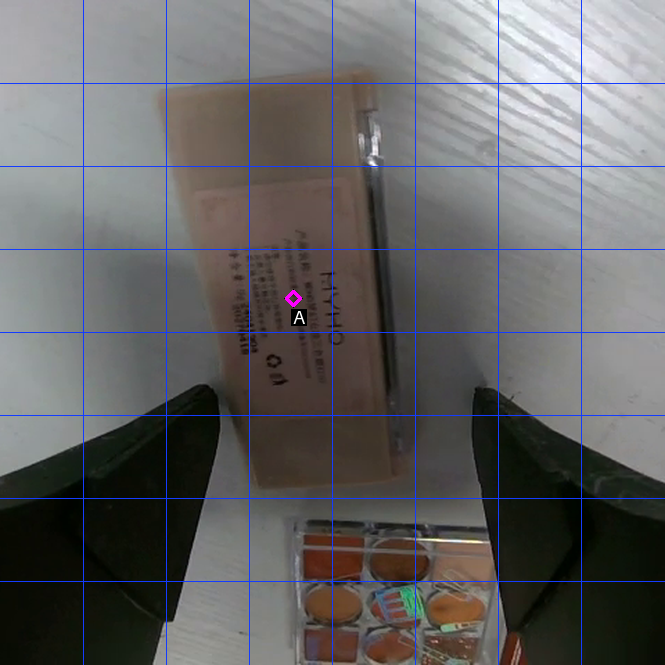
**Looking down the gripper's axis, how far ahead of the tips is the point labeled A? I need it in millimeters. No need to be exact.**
8 millimeters.

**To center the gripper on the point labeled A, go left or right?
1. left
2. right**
1

